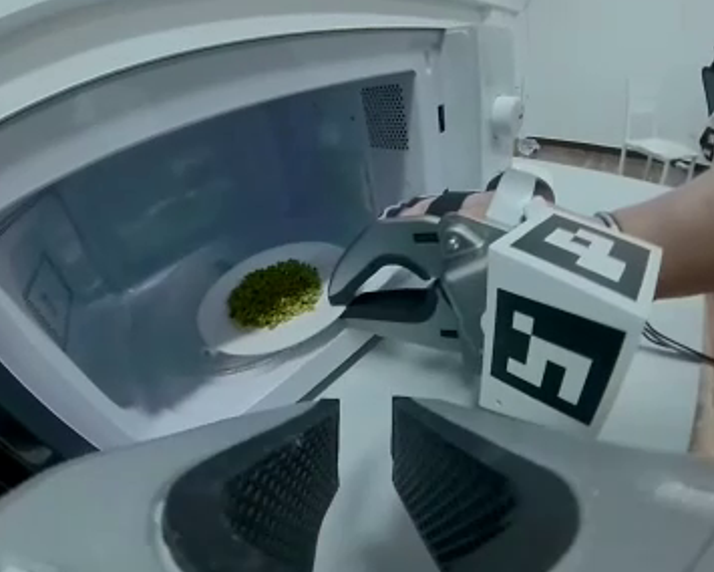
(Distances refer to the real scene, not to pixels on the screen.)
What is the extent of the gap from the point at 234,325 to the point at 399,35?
264 millimetres

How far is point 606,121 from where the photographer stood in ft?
7.321

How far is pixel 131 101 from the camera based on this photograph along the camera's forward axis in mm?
97

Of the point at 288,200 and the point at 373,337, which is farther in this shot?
the point at 288,200

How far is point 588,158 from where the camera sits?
7.908 ft

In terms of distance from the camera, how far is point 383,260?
0.615ft

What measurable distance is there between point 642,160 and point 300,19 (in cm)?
320.8

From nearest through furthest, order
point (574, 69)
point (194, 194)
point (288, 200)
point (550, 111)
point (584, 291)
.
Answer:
point (584, 291) < point (194, 194) < point (288, 200) < point (574, 69) < point (550, 111)

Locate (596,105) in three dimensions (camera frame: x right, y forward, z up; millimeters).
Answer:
(2390, 2209, 1739)

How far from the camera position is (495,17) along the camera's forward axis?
1.994 m

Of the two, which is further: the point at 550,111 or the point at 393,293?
the point at 550,111

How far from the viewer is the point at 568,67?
217.6 centimetres

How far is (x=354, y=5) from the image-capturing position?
1.205 meters

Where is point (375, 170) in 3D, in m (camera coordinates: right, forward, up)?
(0.018, 0.284, 0.114)

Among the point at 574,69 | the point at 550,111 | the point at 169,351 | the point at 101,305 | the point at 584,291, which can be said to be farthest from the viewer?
the point at 550,111

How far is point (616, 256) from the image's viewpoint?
0.326ft

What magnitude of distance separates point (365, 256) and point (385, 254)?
0.61 inches

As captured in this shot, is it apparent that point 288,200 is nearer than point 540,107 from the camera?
Yes

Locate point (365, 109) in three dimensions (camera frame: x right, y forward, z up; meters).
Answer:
(0.007, 0.248, 0.160)

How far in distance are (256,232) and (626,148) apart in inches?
96.43

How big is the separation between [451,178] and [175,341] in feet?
0.999

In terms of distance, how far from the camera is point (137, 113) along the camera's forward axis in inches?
3.97

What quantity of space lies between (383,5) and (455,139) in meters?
1.809
